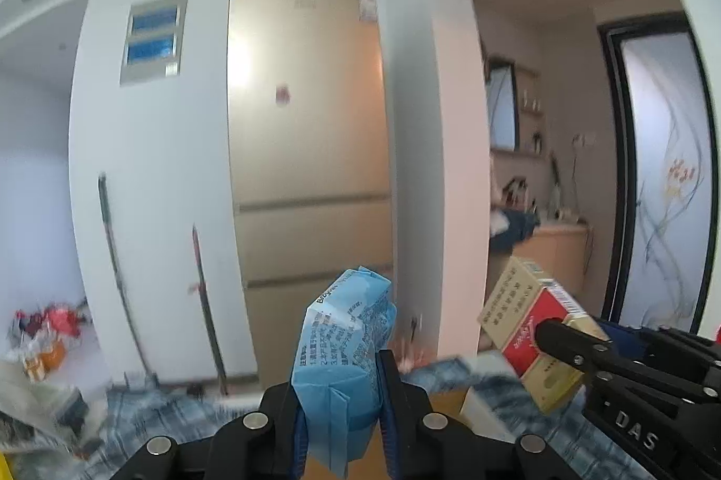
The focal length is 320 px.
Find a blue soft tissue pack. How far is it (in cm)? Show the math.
Location: (349, 323)
Opposite edges: (294, 363), (377, 376)
Size in the image = √((377 − 294)² + (376 − 363)²) = 84 px
Real size ≈ 2.7 cm
Depth = focal length × real size ÷ size in the image = 320 × 2.7 ÷ 84 = 10.3 cm
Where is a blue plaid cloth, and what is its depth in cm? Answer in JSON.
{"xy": [156, 412], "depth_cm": 33.3}
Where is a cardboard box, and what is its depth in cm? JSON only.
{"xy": [527, 296], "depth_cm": 17.6}
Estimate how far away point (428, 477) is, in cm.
6.5
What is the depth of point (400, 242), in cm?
167.1
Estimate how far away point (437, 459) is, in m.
0.07
